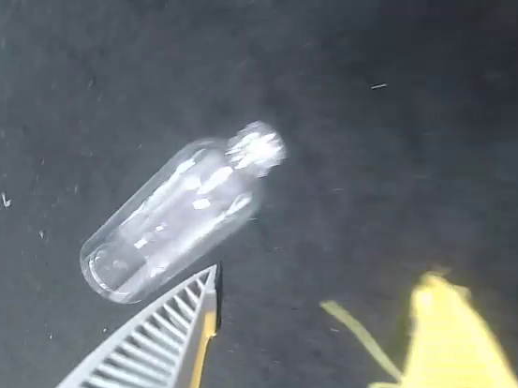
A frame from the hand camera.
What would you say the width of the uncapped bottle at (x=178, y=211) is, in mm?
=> 50 millimetres
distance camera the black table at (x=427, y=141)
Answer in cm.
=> 17.3 centimetres
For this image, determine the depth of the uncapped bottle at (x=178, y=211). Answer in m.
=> 0.229 metres
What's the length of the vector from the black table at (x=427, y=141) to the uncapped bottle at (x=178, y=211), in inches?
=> 5.1 inches
